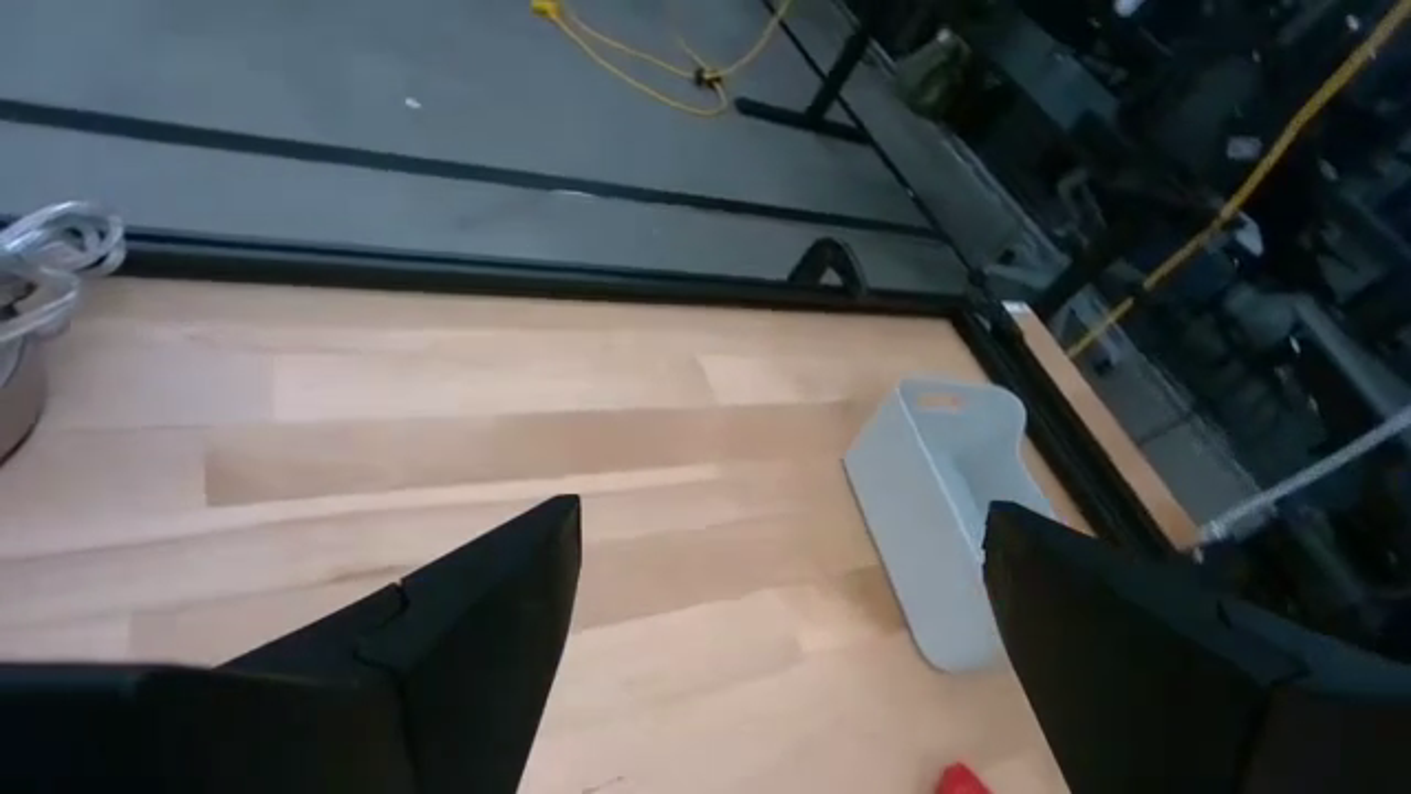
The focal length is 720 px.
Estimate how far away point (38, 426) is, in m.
0.318
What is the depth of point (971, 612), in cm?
42.8
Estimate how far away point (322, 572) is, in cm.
33.6
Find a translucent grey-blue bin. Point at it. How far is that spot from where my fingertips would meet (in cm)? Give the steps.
Where the fingertips would meet: pixel (778, 529), depth ≈ 11.0 cm
Translucent grey-blue bin: pixel (949, 519), depth ≈ 44.6 cm
Forward = object depth - fingertip depth = 44.6 - 11.0 = 33.6 cm
Right of the fingertips ≈ 13.8 cm
Down from the fingertips ≈ 5.3 cm
Straight-line distance = sqrt(forward^2 + right^2 + down^2) = sqrt(33.6^2 + 13.8^2 + 5.3^2) = 36.7 cm
